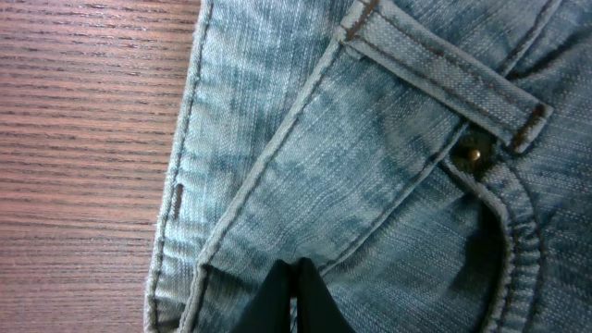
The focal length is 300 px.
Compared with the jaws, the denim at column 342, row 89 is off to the right.
